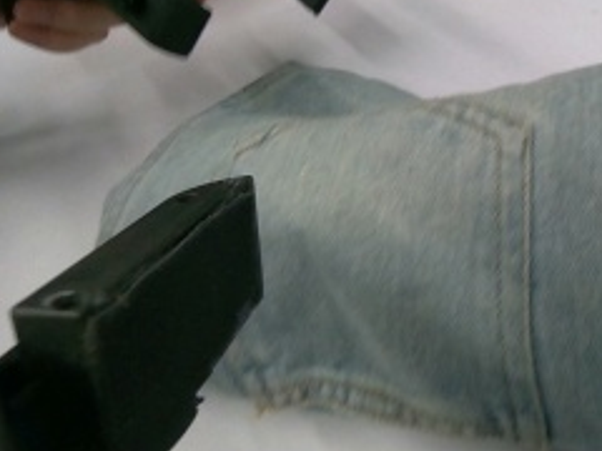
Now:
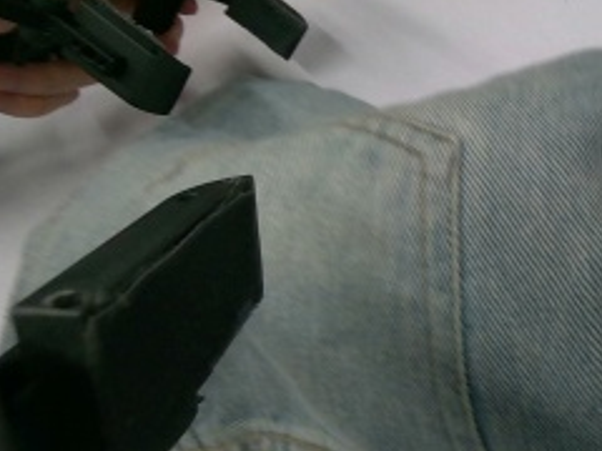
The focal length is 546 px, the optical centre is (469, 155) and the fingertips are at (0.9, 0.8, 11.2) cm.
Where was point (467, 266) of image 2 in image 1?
[537, 233]
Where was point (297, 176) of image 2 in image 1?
[382, 148]
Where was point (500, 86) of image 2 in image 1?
[562, 83]
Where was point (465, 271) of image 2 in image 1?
[535, 237]
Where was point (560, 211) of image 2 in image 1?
out of view
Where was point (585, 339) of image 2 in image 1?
out of view
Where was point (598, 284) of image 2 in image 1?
out of view
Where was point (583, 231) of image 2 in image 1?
out of view
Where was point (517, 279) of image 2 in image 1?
[580, 245]
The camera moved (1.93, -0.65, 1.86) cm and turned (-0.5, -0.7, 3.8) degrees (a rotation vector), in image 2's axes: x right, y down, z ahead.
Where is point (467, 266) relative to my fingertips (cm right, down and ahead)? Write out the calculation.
In image 1: (537, 233)
Lens distortion: small
Corrected for the turn = (537, 233) rotated by (0.5, 0.7, -3.8) degrees = (549, 223)
Parallax in x = 549 - 467 = 82 px
Pixels from centre = 549 - 469 = 80 px
Depth = (focal length * move right - pixels from centre * move ahead) / parallax = (546 * 1.93 - 80 * 1.86) / 82 = (1053.78 - 148.8) / 82 = 904.98 / 82 = 11.0 cm
Right of the camera = (x - centre x) * depth / focal length = (467 - 469) * 11.0 / 546 = 0.0 cm
Down from the camera = (y - centre y) * depth / focal length = (266 - 155) * 11.0 / 546 = 2.2 cm
Offset = (right, down, depth) - fingertips = (0.0, 2.2, 11.0) - (0.9, 0.8, 11.2) = (-0.9, 1.4, -0.2) cm
Between the fingers? maybe
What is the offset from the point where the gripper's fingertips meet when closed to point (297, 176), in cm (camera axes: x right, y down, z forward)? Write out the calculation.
In image 1: (382, 148)
Lens distortion: small
Corrected for the turn = (382, 148) rotated by (0.5, 0.7, -3.8) degrees = (388, 149)
Parallax in x = 388 - 297 = 91 px
Pixels from centre = 388 - 469 = -81 px
Depth = (focal length * move right - pixels from centre * move ahead) / parallax = (546 * 1.93 - (-81) * 1.86) / 91 = (1053.78 - (-150.66)) / 91 = 1204.44 / 91 = 13.2 cm
Right of the camera = (x - centre x) * depth / focal length = (297 - 469) * 13.2 / 546 = -4.2 cm
Down from the camera = (y - centre y) * depth / focal length = (176 - 155) * 13.2 / 546 = 0.5 cm
Offset = (right, down, depth) - fingertips = (-4.2, 0.5, 13.2) - (0.9, 0.8, 11.2) = (-5.1, -0.3, 2.0) cm
Between the fingers? no
